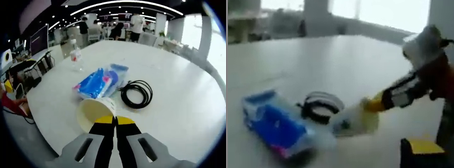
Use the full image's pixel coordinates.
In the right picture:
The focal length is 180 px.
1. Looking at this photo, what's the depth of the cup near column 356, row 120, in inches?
12.1
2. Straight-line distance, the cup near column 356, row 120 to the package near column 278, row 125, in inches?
5.9
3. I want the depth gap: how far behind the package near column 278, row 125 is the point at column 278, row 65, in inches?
16.4
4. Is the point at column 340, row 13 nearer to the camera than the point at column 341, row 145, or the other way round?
point at column 341, row 145
